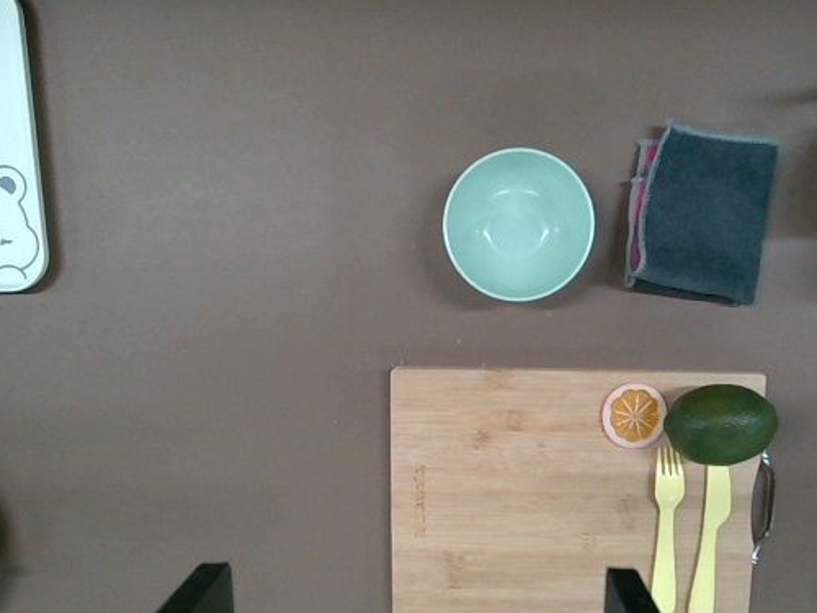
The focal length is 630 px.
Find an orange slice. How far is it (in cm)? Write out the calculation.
Location: (634, 407)
Edges: (633, 384), (633, 447)
Span in pixels = 447 - 384 = 63 px
True span ≈ 5.5 cm
Depth = focal length · true span / span in pixels = 630 · 5.5 / 63 = 55.0 cm
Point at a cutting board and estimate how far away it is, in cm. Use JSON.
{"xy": [518, 504], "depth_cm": 56.9}
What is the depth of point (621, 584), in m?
0.137
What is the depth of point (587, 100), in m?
0.538
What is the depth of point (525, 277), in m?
0.534
